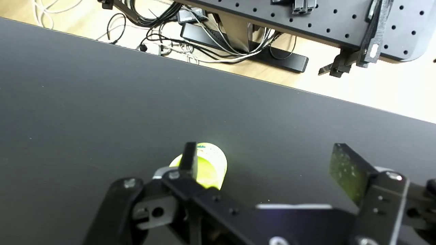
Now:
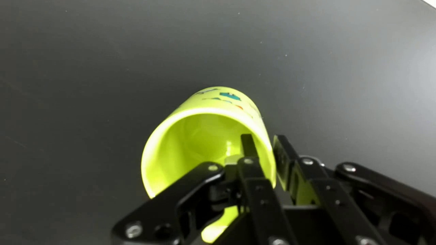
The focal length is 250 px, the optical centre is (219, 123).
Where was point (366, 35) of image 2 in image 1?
[257, 103]
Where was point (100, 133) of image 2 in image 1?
[144, 182]
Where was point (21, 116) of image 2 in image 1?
[104, 182]
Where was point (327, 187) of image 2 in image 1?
on the gripper
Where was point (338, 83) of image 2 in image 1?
[253, 128]
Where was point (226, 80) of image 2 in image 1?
[200, 139]
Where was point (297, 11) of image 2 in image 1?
[223, 101]
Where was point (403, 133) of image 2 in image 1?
[295, 144]
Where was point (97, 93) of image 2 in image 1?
[140, 161]
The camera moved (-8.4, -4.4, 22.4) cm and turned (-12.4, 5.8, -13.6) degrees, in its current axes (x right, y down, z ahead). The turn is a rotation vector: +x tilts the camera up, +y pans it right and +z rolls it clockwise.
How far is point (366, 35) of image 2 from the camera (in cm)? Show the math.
In image 1: (257, 103)
Lens distortion: small
Corrected for the turn = (257, 103) rotated by (12.4, -5.8, 13.6) degrees = (243, 55)
Disparity in x = 243 - 366 = -123 px
Pixels from centre = 243 - 219 = 24 px
Depth = (focal length * move right - pixels from centre * move ahead) / disparity = (250 * (-8.4) - 24 * 22.4) / (-123) = (-2100 - 537.6) / (-123) = -2637.6 / (-123) = 21.4 cm
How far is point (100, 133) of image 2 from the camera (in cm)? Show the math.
In image 1: (144, 182)
Lens distortion: small
Corrected for the turn = (144, 182) rotated by (12.4, -5.8, 13.6) degrees = (112, 106)
Disparity in y = 106 - 133 = -27 px
Pixels from centre = 106 - 123 = -17 px
Depth = (focal length * move down - pixels from centre * move ahead) / disparity = (250 * (-4.4) - (-17) * 22.4) / (-27) = (-1100 - (-380.8)) / (-27) = -719.2 / (-27) = 26.6 cm
